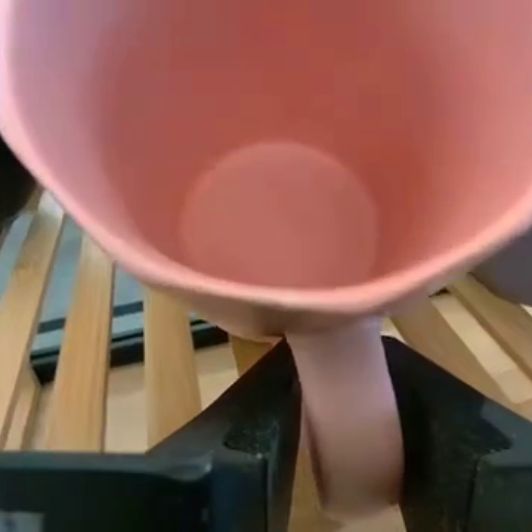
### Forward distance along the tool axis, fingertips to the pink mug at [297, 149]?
37 millimetres

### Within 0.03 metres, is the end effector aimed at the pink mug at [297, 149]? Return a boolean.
False

